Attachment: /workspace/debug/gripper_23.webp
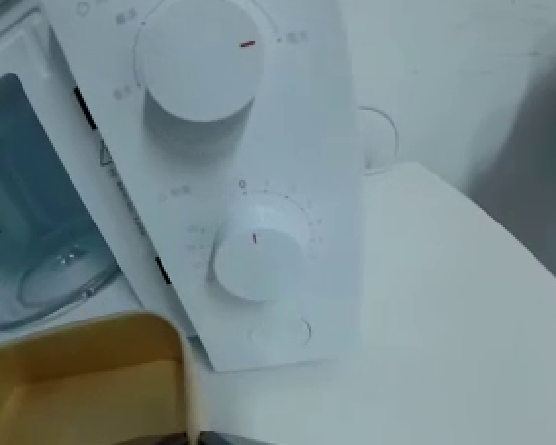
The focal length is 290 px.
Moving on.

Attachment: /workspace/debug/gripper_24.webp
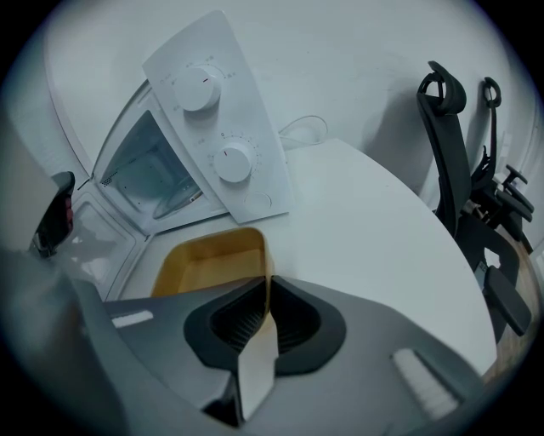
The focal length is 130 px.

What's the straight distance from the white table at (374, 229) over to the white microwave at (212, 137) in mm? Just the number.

220

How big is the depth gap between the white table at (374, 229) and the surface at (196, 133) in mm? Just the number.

32

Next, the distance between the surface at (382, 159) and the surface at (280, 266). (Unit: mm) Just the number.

647

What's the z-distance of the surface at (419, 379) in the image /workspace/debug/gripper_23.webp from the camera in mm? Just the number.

175

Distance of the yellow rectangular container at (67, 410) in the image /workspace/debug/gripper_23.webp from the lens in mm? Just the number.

108

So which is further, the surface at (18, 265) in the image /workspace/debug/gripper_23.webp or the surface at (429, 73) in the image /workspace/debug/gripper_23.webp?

surface at (429, 73) in the image /workspace/debug/gripper_23.webp

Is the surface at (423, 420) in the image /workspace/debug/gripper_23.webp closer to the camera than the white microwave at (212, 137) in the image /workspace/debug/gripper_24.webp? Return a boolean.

False

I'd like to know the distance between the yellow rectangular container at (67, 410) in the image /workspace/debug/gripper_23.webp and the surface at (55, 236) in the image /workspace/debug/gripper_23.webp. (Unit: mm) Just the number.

352

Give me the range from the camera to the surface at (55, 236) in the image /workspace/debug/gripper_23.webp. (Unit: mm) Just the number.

368

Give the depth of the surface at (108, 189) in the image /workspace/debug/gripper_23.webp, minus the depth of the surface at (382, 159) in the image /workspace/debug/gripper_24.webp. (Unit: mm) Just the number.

-294

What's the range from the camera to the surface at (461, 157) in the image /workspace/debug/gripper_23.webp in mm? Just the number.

511

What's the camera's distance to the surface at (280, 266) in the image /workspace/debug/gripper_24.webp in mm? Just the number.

149

